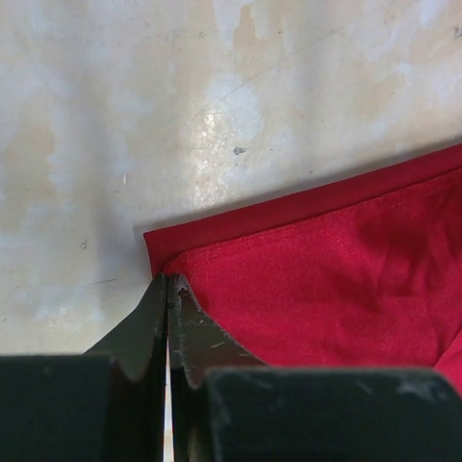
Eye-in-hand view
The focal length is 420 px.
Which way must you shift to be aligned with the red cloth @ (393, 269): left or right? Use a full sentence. In this image, the red cloth sits on the gripper's right.
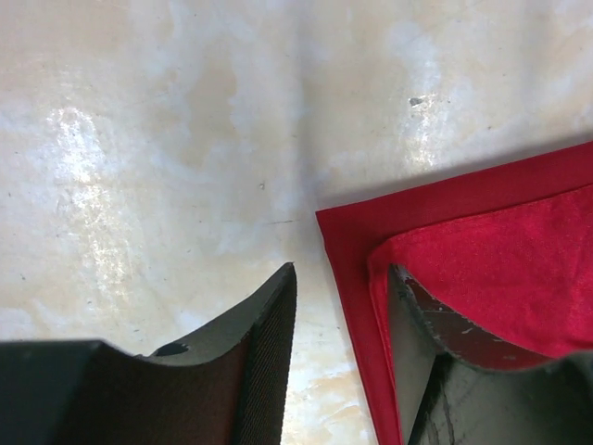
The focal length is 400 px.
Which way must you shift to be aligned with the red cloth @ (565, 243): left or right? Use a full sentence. In this image, the red cloth sits on the gripper's right.
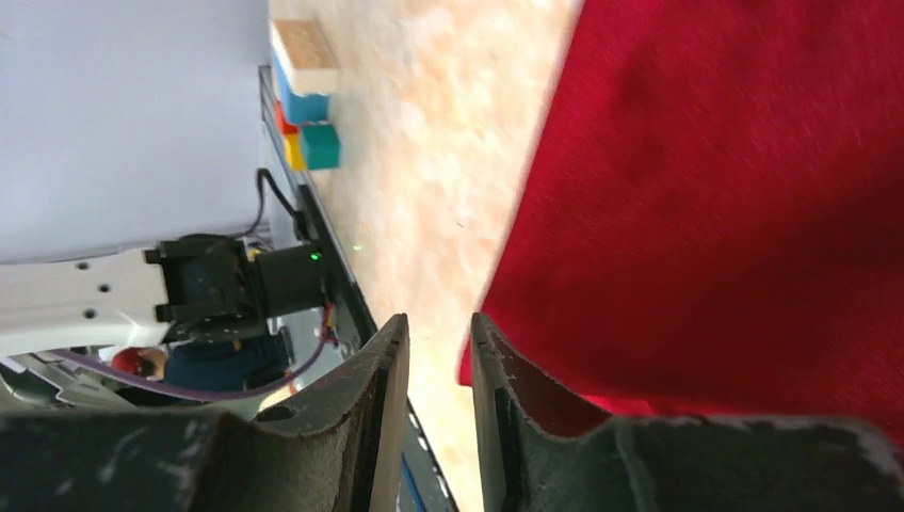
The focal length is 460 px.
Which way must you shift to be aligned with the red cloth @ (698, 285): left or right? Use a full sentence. In this image, the red cloth @ (698, 285) sits on the gripper's right.
